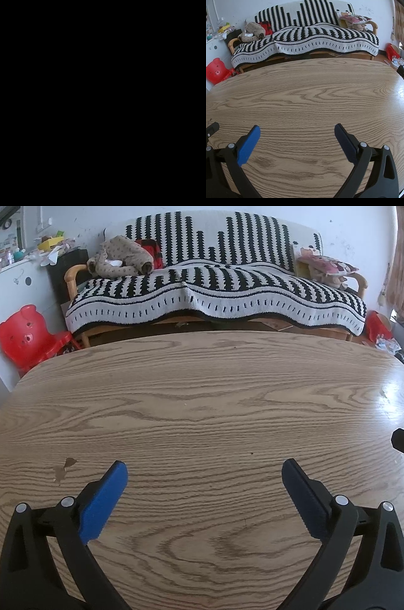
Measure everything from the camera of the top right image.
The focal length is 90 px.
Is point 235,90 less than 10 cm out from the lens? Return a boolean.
False
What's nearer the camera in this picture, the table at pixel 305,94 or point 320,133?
point 320,133
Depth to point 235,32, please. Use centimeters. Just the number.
89
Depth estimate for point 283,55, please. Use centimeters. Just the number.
77
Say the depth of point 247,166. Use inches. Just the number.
5
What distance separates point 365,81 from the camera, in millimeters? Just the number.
257
